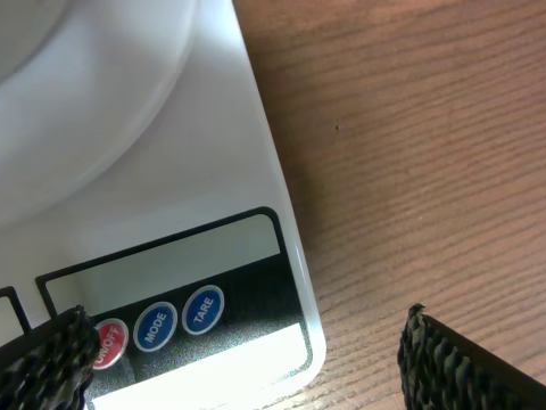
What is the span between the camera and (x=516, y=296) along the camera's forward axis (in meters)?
0.16

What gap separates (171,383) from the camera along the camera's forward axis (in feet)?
0.35

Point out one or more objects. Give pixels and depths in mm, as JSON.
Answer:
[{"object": "bowl", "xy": [23, 91], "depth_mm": 77}, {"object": "scale", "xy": [228, 171], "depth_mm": 106}, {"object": "display", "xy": [164, 261], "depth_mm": 102}]

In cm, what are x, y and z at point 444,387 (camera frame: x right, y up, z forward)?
(3.8, -4.0, 8.3)

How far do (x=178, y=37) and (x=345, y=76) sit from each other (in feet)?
0.23

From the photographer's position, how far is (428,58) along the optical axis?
149 millimetres

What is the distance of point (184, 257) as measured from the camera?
10.4cm

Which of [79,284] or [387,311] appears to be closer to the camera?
[79,284]

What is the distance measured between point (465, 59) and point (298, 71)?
0.238 feet

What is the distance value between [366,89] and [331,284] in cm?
7.4

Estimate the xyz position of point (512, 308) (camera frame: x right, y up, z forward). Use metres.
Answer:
(0.100, -0.043, 0.159)

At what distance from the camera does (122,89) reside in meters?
0.09

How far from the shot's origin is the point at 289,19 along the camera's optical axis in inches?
5.27

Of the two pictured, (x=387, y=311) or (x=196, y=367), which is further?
(x=387, y=311)

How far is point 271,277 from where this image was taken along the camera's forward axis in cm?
11.2

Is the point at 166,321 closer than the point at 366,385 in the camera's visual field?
Yes

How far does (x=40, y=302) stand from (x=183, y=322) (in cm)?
3.8

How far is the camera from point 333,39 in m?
0.14
